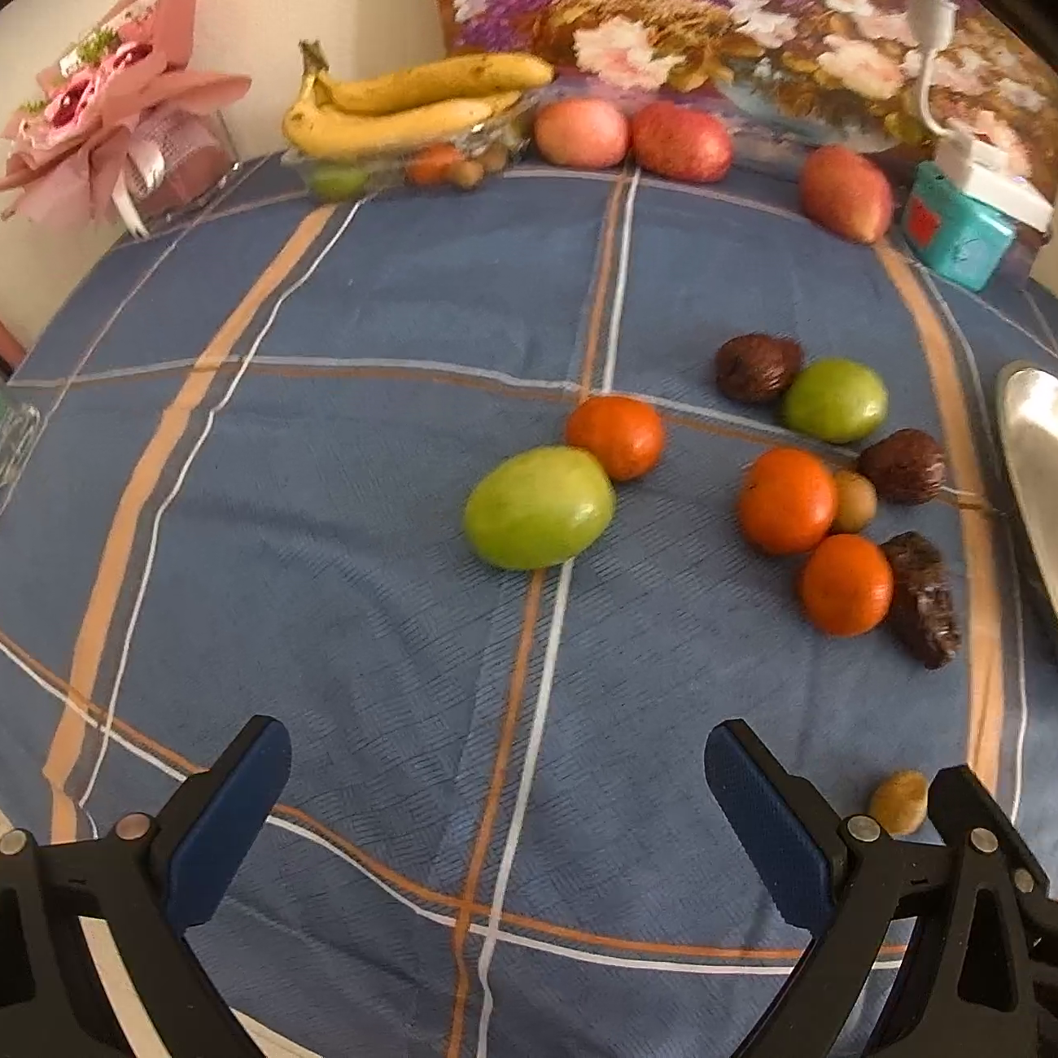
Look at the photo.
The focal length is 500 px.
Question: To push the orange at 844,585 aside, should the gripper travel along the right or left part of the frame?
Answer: right

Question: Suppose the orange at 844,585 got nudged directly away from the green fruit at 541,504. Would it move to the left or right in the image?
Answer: right

